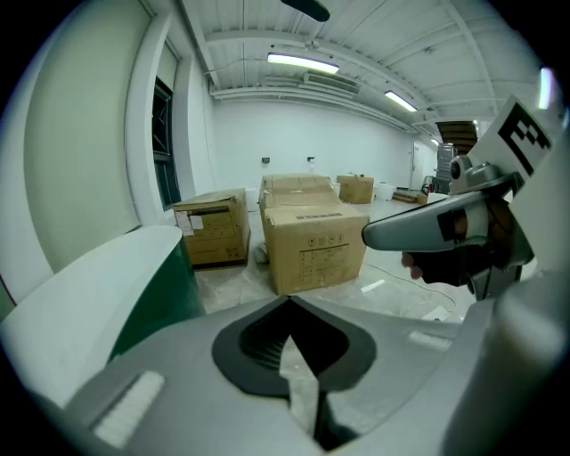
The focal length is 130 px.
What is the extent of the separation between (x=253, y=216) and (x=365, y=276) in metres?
1.766

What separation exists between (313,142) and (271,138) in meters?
0.906

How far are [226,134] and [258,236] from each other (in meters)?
2.203

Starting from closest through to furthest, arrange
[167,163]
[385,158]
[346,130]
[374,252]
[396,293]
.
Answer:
1. [396,293]
2. [374,252]
3. [167,163]
4. [346,130]
5. [385,158]

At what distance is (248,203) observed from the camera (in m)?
2.319

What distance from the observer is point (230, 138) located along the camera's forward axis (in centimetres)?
220.6

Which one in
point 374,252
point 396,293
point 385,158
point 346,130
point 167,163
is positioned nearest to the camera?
point 396,293

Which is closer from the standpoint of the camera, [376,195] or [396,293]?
[396,293]

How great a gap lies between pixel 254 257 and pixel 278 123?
105.29 inches

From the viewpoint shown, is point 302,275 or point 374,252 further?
point 374,252

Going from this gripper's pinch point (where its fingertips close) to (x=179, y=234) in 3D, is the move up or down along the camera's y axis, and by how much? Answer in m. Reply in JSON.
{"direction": "up", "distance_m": 0.033}

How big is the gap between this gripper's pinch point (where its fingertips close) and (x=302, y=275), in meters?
0.610

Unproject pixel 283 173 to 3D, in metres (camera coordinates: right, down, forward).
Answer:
(-0.045, -1.157, 2.719)

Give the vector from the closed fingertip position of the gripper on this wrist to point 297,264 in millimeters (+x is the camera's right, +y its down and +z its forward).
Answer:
(47, 125, 533)

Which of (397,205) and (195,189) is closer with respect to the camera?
(195,189)

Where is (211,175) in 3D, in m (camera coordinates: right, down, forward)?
(-1.181, -0.842, 1.896)

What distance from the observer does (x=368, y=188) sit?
102.56 inches

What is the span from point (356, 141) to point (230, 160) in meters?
2.983

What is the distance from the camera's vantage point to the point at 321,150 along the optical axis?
268.9 centimetres

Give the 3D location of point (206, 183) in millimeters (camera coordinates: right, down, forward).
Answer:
(-1126, -635, 1686)

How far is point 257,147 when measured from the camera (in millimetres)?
2406

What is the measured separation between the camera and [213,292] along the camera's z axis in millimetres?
722

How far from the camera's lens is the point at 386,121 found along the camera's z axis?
252.3cm

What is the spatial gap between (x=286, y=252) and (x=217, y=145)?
2.668m

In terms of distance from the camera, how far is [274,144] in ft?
8.072

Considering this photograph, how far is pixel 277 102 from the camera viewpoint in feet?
7.023

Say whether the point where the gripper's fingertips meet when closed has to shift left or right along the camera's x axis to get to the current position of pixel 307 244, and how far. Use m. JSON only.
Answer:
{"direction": "right", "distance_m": 0.093}
